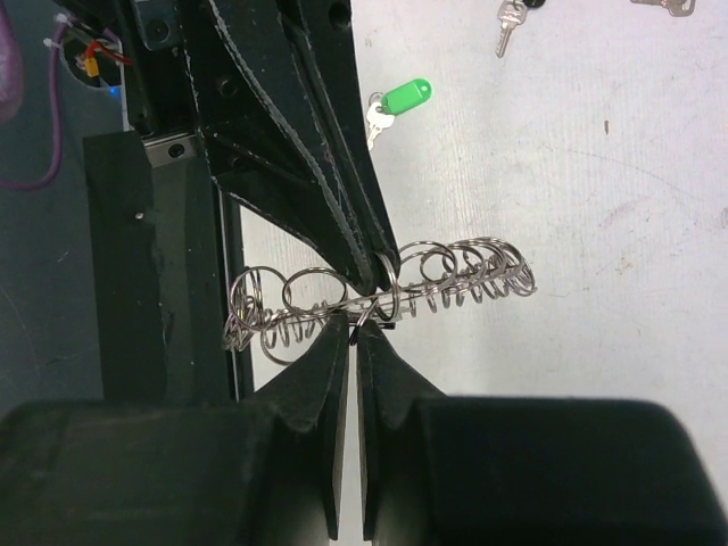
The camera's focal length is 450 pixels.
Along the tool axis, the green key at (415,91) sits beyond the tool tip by 12 inches.
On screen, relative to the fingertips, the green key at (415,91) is higher.
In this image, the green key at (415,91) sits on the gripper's right.
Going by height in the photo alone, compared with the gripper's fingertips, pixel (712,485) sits lower.
